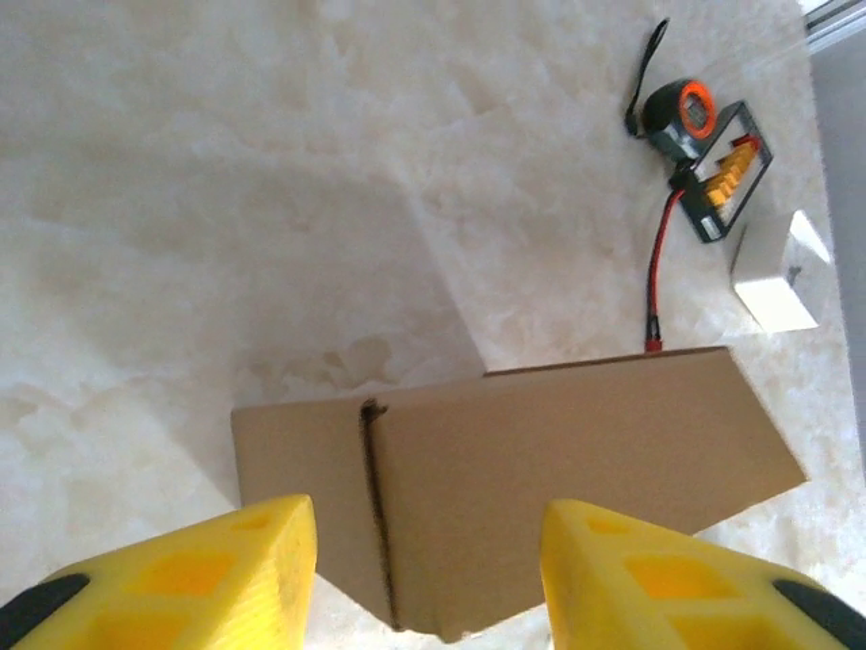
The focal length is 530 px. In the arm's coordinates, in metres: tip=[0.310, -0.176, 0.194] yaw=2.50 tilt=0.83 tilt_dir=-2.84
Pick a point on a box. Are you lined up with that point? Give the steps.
Box: at (541, 474)
Spot straight below the gripper: (215, 464)
Offset right in the picture ≈ 0.049 m
Offset up in the picture ≈ 0.005 m
Picture right, in the arm's axes = (cos(yaw), sin(yaw)) = (cos(2.50), sin(2.50)) = (-0.801, 0.598)
Picture up, in the arm's axes = (-sin(yaw), cos(yaw)) = (-0.598, -0.801)
Move = offset right * picture right + offset up * picture up = 0.049 * (-0.801, 0.598) + 0.005 * (-0.598, -0.801) = (-0.042, 0.025) m
New position = tip + move = (0.310, -0.176) + (-0.042, 0.025) = (0.268, -0.151) m
Distance to move = sqrt((-0.042)^2 + 0.025^2) = 0.049 m
Lined up (within 0.02 m)? 0.049 >= 0.02, so no
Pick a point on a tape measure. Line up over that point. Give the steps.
Tape measure: at (677, 109)
Spot straight below the gripper: (215, 464)
Offset right in the picture ≈ 0.308 m
Offset up in the picture ≈ 0.260 m
Picture right, in the arm's axes = (cos(yaw), sin(yaw)) = (cos(2.50), sin(2.50)) = (-0.801, 0.598)
Picture up, in the arm's axes = (-sin(yaw), cos(yaw)) = (-0.598, -0.801)
Move = offset right * picture right + offset up * picture up = 0.308 * (-0.801, 0.598) + 0.260 * (-0.598, -0.801) = (-0.402, -0.024) m
New position = tip + move = (0.310, -0.176) + (-0.402, -0.024) = (-0.092, -0.200) m
Distance to move = sqrt((-0.402)^2 + (-0.024)^2) = 0.403 m
Lined up before the move (within 0.02 m)? 0.403 >= 0.02, so no
